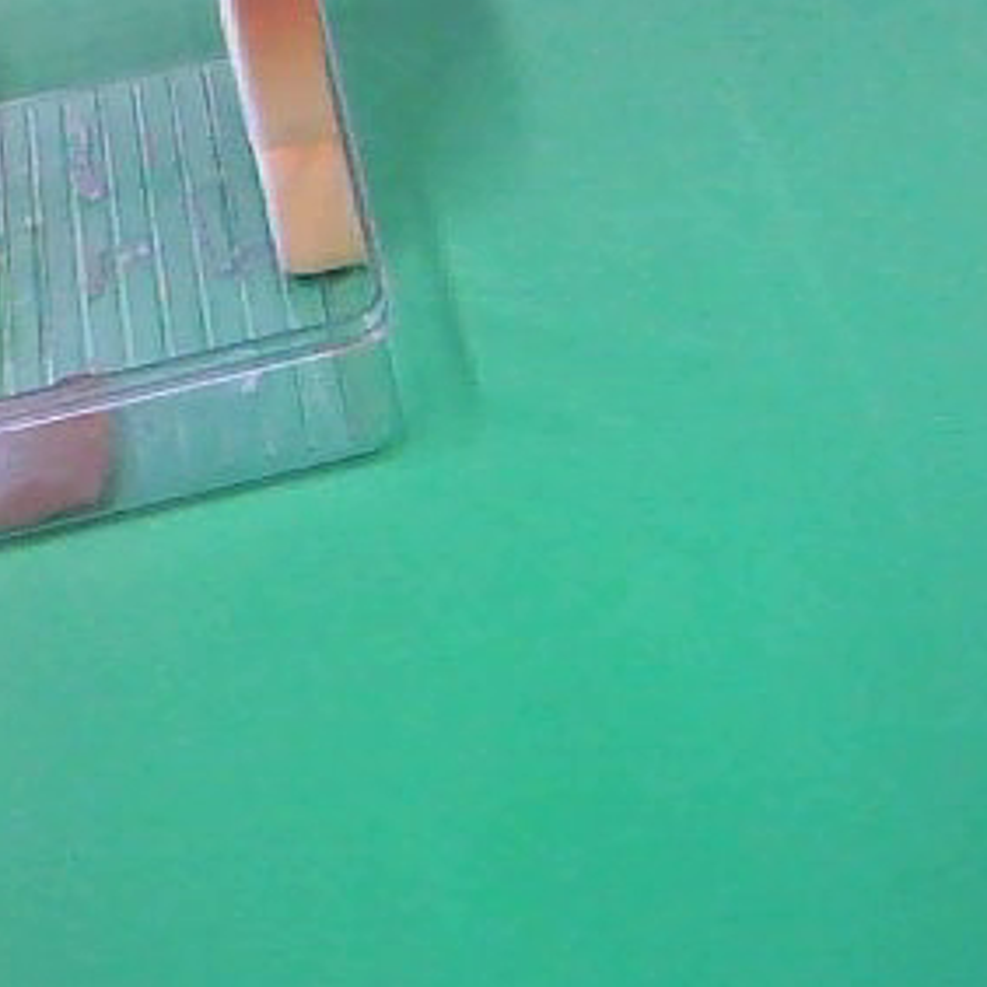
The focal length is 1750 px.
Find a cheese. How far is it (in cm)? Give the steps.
Pixel: (274, 82)
Edge pixels: (243, 95), (329, 79)
Size in pixels = √((329 − 243)² + (95 − 79)²) = 87 px
Physical size ≈ 2.1 cm
Depth = focal length × physical size ÷ size in pixels = 1750 × 2.1 ÷ 87 = 42.2 cm
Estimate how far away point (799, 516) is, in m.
0.41
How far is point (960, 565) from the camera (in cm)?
39.1
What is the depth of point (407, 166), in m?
0.49
